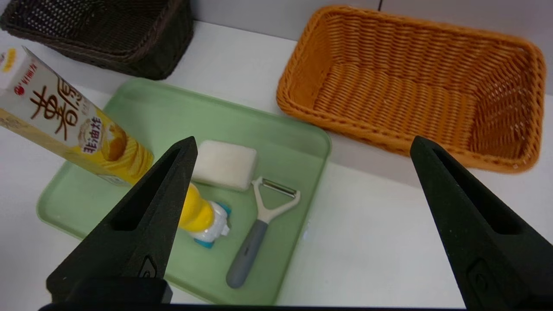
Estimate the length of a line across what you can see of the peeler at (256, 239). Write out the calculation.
True span ≈ 13.9 cm
Edge pixels: (239, 286), (278, 183)
Apparent span = √((278 - 239)² + (286 - 183)²) = 110 px
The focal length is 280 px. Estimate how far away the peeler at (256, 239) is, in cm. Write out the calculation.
Distance = focal length · true span / apparent span = 280 · 13.9 / 110 = 35.4 cm
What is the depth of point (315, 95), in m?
0.43
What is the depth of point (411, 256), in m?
0.34
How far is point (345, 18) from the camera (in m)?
0.41
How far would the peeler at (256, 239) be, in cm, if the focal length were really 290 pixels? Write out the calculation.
Distance = focal length · true span / apparent span = 290 · 13.9 / 110 = 36.6 cm
